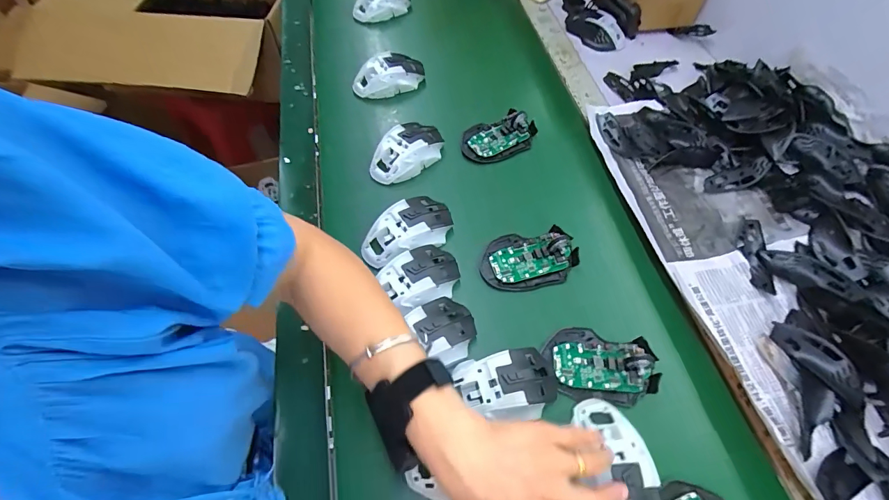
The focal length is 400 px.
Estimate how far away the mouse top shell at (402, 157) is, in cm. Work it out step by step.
Endpoints: (370, 176), (437, 129)
True size ≈ 11.4 cm
Size in the image = √((437 − 370)² + (176 − 129)²) = 82 px
Distance = focal length × true size ÷ size in the image = 400 × 11.4 ÷ 82 = 55.6 cm
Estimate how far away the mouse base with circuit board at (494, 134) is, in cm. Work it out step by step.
Endpoints: (462, 154), (534, 121)
True size ≈ 11.4 cm
Size in the image = √((534 − 462)² + (154 − 121)²) = 79 px
Distance = focal length × true size ÷ size in the image = 400 × 11.4 ÷ 79 = 57.7 cm
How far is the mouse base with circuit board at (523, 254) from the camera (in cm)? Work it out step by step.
Endpoints: (479, 271), (578, 249)
True size ≈ 11.9 cm
Size in the image = √((578 − 479)² + (271 − 249)²) = 101 px
Distance = focal length × true size ÷ size in the image = 400 × 11.9 ÷ 101 = 47.1 cm
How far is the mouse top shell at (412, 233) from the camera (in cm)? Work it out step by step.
Endpoints: (360, 249), (451, 214)
True size ≈ 11.7 cm
Size in the image = √((451 − 360)² + (249 − 214)²) = 97 px
Distance = focal length × true size ÷ size in the image = 400 × 11.7 ÷ 97 = 48.2 cm
